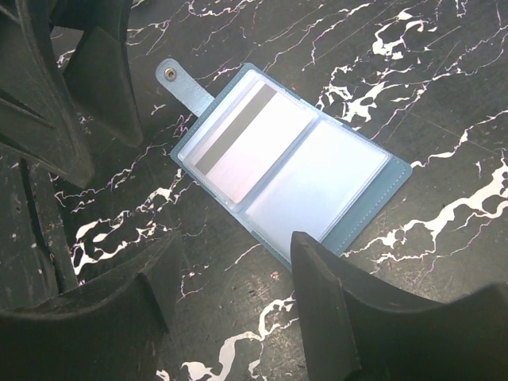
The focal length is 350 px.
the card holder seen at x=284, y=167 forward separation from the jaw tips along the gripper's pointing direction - 9.6 cm
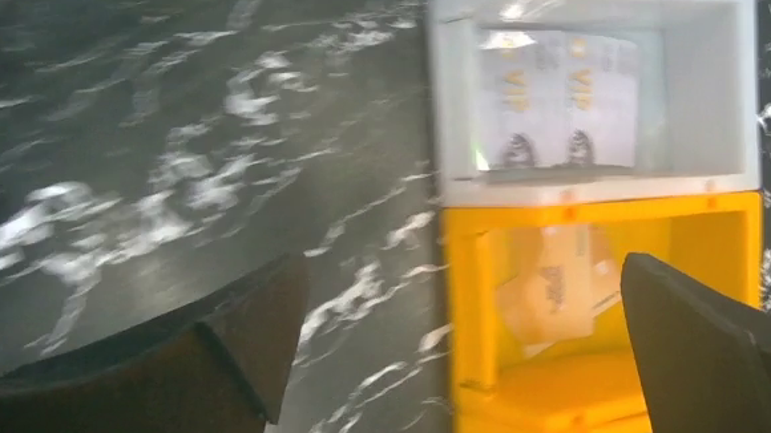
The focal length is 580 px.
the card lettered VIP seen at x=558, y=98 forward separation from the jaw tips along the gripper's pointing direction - 20.6 cm
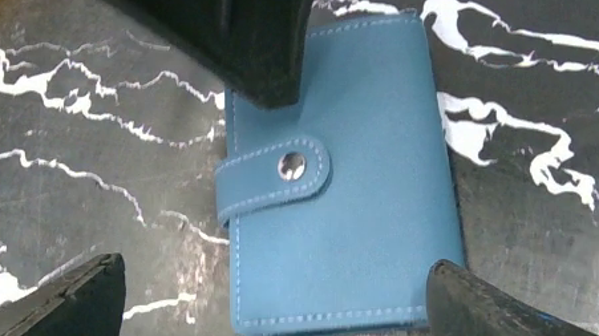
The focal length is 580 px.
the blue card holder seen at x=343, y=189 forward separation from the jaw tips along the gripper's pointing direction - 3.8 cm
